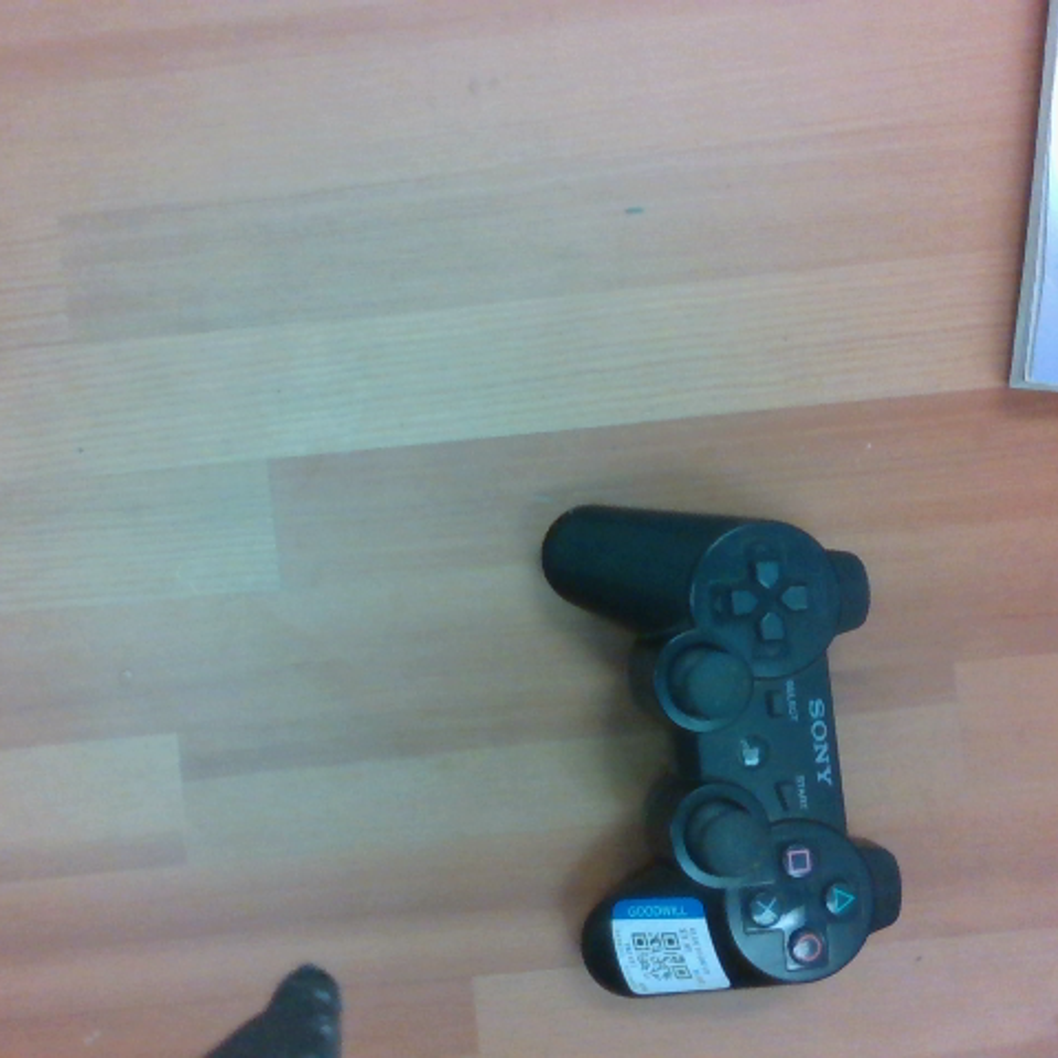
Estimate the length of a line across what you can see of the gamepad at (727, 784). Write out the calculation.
Physical size: about 13.4 cm
Opposite edges: (700, 517), (748, 987)
Size in the image = sqrt((748 - 700)^2 + (987 - 517)^2) = 472 px
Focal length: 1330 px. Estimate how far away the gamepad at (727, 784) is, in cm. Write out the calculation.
Distance from the camera = focal length * physical size / size in the image = 1330 * 13.4 / 472 = 37.8 cm
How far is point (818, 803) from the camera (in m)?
0.390
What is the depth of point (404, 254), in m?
0.436
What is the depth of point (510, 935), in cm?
43.3
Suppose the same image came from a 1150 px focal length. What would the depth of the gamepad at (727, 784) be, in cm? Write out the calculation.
Distance from the camera = focal length * physical size / size in the image = 1150 * 13.4 / 472 = 32.6 cm
